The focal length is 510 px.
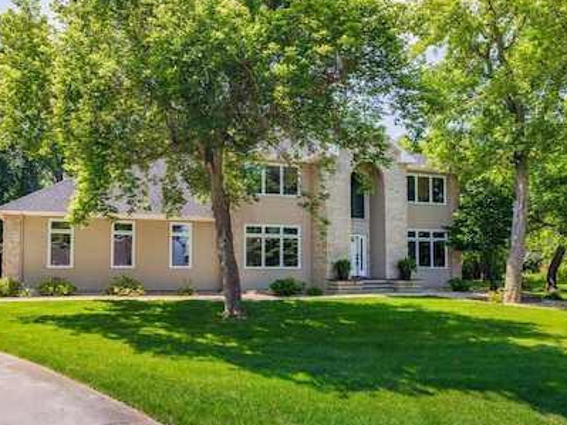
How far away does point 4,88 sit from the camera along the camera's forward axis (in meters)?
13.3

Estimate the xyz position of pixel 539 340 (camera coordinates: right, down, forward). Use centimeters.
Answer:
(580, 294, 1231)

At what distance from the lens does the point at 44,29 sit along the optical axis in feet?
46.7

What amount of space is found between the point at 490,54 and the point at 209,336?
17.3 m

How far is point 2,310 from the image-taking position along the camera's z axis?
14.2m

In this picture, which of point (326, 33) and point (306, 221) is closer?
point (326, 33)

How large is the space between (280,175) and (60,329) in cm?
1420

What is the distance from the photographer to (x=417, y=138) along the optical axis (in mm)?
13362

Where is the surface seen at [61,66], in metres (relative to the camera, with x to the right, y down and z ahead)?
(-5.44, -3.59, 12.25)

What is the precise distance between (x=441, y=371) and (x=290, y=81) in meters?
6.33

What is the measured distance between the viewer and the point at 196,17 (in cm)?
1059

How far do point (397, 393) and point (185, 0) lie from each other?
8.56 m

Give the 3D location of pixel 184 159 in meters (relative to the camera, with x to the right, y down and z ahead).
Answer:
(-3.29, -1.72, 16.74)

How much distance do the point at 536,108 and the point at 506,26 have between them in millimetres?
3383

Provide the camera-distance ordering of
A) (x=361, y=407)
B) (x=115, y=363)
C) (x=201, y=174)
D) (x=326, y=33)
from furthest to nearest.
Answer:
1. (x=201, y=174)
2. (x=326, y=33)
3. (x=115, y=363)
4. (x=361, y=407)

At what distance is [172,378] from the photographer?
7301mm

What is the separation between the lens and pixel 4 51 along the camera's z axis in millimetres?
13914

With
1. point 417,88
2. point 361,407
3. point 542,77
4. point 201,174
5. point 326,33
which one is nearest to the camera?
point 361,407

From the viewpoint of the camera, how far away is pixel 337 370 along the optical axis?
845 centimetres

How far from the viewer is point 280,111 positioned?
1308 centimetres

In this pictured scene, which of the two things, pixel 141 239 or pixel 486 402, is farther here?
pixel 141 239

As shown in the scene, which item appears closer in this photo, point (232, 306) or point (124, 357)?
point (124, 357)

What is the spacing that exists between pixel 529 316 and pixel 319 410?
12.8 meters
